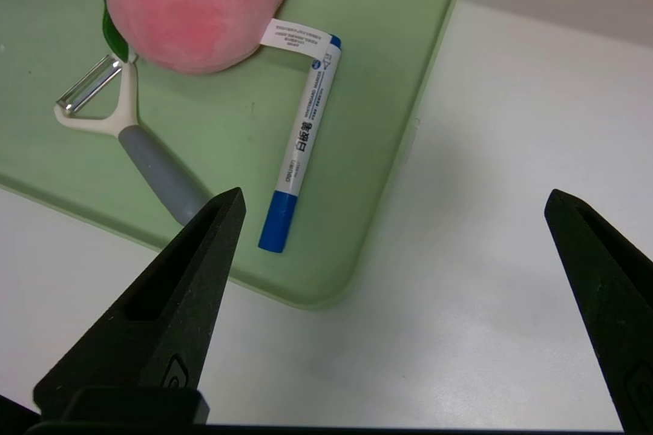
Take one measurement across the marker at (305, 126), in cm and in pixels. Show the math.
Real span ≈ 14.3 cm
Edges: (269, 251), (332, 36)
Span in pixels = sqrt((332 - 269)^2 + (251 - 36)^2) = 224 px
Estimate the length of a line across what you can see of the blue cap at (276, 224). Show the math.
Real span ≈ 3.8 cm
Edges: (269, 251), (286, 193)
Span in pixels = sqrt((286 - 269)^2 + (251 - 193)^2) = 60 px
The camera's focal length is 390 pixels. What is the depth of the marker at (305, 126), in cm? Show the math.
Distance = focal length * real span / span in pixels = 390 * 14.3 / 224 = 24.9 cm
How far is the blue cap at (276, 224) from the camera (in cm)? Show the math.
Distance = focal length * real span / span in pixels = 390 * 3.8 / 60 = 24.7 cm
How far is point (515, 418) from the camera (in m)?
0.235
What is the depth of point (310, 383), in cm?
25.3
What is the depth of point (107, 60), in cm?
28.9
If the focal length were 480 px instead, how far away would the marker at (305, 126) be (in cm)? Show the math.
Distance = focal length * real span / span in pixels = 480 * 14.3 / 224 = 30.6 cm
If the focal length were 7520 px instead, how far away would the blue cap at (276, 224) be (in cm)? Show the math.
Distance = focal length * real span / span in pixels = 7520 * 3.8 / 60 = 476.3 cm
